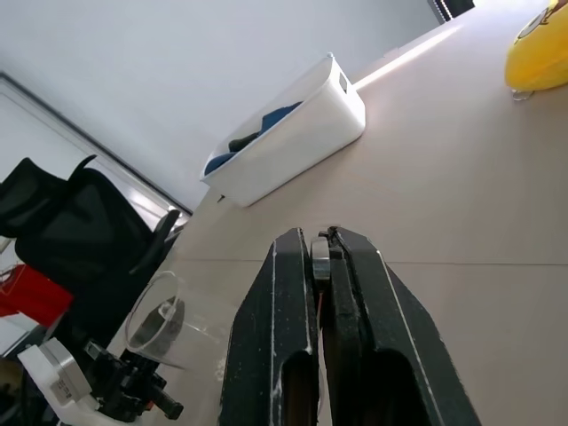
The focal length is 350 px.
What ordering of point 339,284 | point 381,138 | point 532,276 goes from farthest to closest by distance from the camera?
point 381,138 → point 532,276 → point 339,284

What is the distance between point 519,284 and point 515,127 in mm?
145

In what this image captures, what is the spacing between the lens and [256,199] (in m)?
0.546

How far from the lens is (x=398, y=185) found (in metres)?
0.338

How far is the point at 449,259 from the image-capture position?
0.247 m

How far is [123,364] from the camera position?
1.010ft

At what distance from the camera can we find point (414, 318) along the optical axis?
0.205ft

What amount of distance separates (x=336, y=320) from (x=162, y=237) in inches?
40.02

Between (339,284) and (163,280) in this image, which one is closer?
(339,284)

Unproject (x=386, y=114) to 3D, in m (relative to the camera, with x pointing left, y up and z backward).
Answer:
(-0.134, 0.124, -0.441)

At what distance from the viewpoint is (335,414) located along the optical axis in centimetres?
6.4

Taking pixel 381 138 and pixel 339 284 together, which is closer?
pixel 339 284

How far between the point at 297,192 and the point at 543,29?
0.996 feet

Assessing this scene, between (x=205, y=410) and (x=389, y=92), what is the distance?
0.435m

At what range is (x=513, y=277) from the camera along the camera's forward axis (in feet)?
0.682

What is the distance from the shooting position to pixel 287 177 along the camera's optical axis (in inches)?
19.63

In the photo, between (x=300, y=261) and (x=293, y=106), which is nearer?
(x=300, y=261)

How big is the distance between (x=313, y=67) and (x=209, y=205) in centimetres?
36.9

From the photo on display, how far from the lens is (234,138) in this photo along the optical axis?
1.900 feet

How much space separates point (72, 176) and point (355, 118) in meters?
0.955

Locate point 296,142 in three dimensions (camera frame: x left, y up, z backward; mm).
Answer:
(-21, 89, -448)

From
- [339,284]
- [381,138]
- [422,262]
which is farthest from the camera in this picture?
[381,138]

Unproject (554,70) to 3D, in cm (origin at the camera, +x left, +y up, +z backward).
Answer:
(-19.8, 10.2, -25.1)
